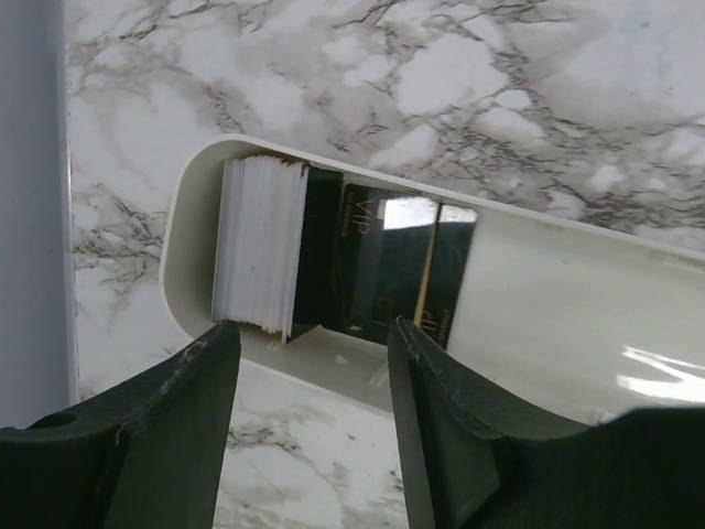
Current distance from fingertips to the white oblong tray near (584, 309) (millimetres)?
166
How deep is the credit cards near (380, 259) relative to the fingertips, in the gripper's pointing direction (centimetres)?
9.6
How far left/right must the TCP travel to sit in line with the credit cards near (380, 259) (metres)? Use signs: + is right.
+0.031
